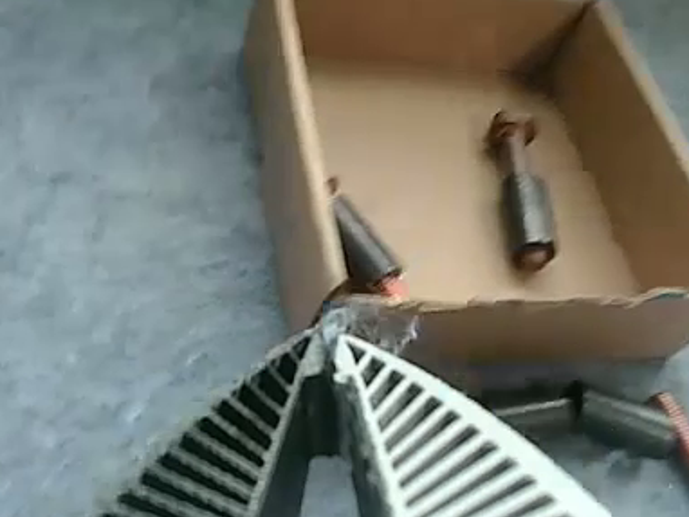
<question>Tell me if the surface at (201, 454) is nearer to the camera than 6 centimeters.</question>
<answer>no</answer>
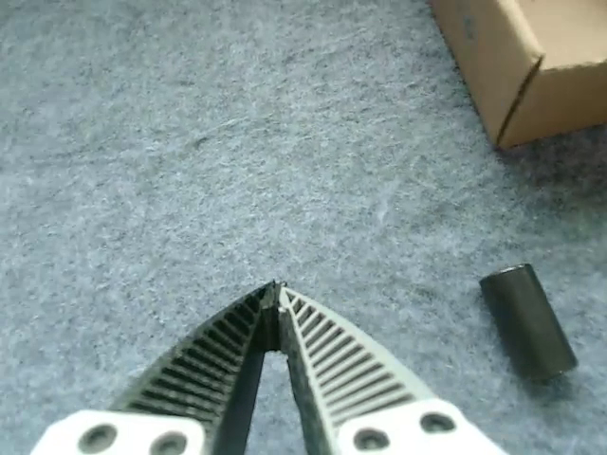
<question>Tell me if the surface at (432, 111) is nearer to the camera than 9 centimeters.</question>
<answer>no</answer>
